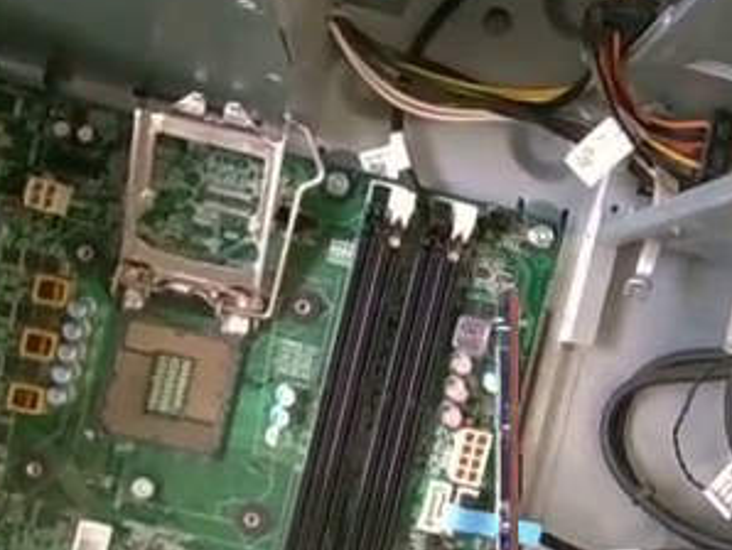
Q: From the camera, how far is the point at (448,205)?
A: 320 mm
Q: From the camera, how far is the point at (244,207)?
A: 338 mm
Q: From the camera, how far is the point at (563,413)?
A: 348 mm
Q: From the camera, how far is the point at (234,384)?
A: 334 mm
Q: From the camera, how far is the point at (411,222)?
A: 327 mm
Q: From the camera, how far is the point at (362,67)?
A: 331 mm
